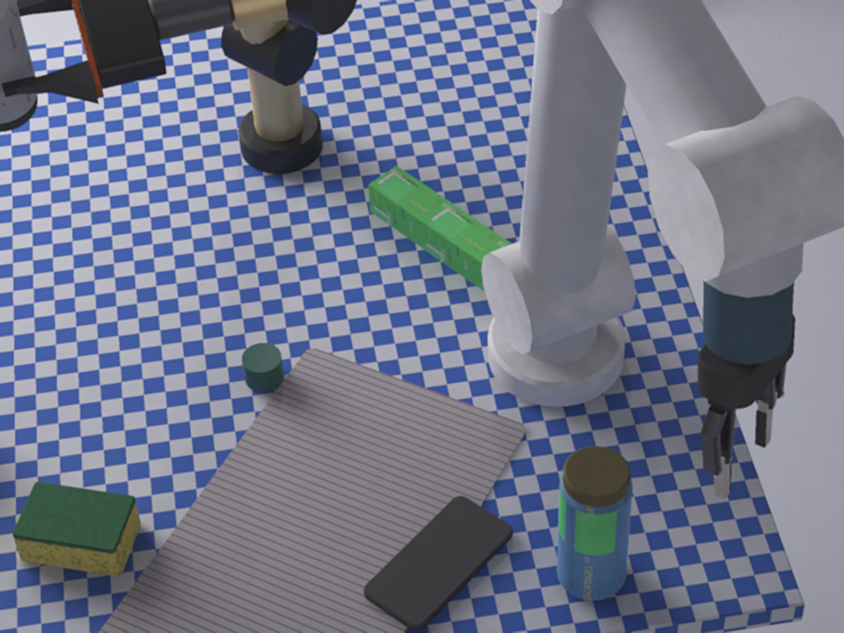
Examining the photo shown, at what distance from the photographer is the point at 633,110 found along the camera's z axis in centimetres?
352.5

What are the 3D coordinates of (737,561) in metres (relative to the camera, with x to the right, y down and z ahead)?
(0.283, 0.220, 1.685)

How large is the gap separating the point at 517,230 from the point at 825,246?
1.408 m

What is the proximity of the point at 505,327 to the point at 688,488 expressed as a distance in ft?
0.759

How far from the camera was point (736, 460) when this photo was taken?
1764 millimetres

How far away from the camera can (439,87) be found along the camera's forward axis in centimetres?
215.2

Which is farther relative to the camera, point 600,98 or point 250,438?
point 250,438

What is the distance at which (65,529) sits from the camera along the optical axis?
1.684 metres

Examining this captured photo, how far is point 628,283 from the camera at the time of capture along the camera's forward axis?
1.755m

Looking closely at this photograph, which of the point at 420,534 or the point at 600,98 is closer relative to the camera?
the point at 600,98

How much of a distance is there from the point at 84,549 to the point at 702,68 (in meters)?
0.717

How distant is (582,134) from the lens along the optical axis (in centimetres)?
156.5

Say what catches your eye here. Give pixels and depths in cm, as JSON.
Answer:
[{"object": "jar", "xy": [593, 523], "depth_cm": 157.3}, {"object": "phone", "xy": [438, 563], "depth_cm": 168.3}]

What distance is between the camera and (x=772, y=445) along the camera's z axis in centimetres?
296.1

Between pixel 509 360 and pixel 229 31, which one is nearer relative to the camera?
pixel 509 360

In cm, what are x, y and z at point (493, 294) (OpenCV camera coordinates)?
(6.8, -2.1, 179.3)

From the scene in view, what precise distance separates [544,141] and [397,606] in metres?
0.427

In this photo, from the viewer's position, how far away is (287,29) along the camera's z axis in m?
1.938
